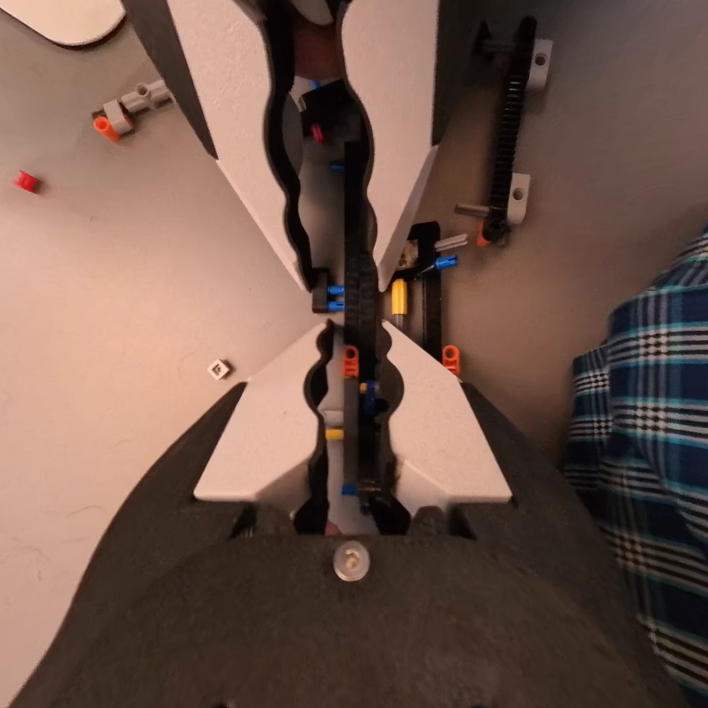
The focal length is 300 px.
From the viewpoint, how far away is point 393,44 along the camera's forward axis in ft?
0.250

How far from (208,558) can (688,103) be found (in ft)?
0.888

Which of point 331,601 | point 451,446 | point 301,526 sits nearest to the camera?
point 331,601

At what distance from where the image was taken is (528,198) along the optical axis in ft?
0.499

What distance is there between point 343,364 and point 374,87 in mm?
107

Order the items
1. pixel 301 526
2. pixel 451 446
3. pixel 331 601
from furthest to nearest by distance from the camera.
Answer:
pixel 301 526, pixel 451 446, pixel 331 601

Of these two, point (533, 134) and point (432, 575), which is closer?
point (432, 575)

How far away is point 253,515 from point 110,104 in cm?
21.4

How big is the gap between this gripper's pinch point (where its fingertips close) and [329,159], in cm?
8.8

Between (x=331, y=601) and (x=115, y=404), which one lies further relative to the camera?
(x=115, y=404)

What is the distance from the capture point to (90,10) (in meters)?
0.158

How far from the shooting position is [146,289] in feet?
0.517

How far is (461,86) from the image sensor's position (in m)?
0.154

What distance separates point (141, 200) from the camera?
15.9 cm

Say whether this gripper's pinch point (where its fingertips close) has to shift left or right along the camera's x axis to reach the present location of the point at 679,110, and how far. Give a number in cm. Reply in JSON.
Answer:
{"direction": "right", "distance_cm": 16.4}

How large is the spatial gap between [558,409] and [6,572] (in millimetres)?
298

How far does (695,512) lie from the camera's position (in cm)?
7.5

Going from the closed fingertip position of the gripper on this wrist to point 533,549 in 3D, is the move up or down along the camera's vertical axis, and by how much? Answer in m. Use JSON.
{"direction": "down", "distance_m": 0.051}

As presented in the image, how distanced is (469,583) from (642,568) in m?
0.092

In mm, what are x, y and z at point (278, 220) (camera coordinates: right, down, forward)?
(-29, -51, 114)

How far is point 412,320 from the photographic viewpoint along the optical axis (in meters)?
0.153

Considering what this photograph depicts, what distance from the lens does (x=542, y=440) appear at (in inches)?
5.86

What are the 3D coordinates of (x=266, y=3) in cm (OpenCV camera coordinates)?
(-2.4, -9.4, 8.0)

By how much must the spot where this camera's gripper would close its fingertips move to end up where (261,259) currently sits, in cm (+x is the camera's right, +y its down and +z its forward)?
(-4.8, -3.4, 0.4)

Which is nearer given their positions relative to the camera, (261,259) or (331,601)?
(331,601)

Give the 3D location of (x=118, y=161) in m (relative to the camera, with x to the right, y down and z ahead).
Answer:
(-0.126, -0.103, 0.160)

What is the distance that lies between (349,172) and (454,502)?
0.499ft
